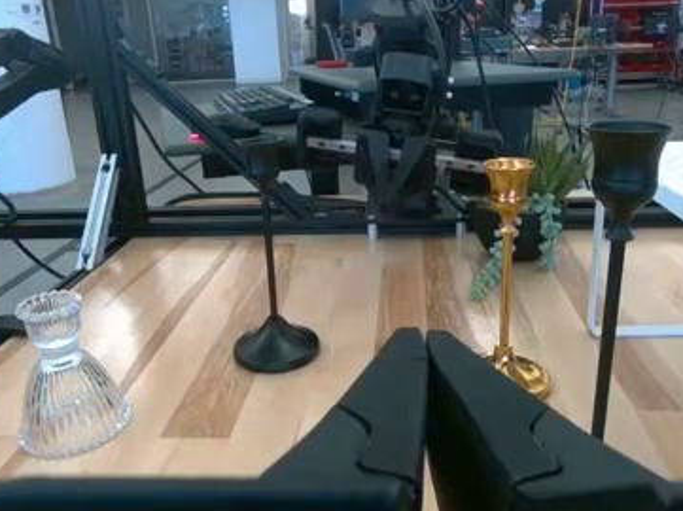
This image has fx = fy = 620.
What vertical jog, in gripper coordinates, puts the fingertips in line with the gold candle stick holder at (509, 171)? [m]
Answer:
0.031 meters down
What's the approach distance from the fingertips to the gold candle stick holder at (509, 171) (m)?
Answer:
0.271 meters
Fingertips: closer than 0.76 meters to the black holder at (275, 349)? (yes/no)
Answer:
yes
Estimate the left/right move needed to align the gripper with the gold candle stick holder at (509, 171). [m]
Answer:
0.074 meters to the right
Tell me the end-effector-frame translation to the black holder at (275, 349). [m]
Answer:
0.083 meters to the left, 0.178 meters down, 0.314 meters forward
